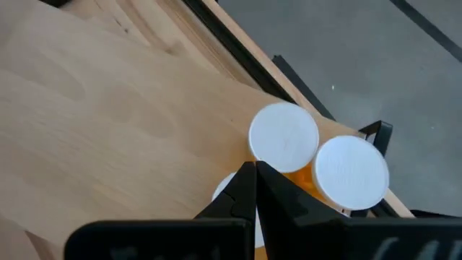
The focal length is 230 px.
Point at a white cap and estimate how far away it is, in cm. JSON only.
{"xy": [350, 169], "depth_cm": 13.5}
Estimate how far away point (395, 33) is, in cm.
132.1
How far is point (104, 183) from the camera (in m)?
0.200
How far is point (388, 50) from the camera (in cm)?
129.6
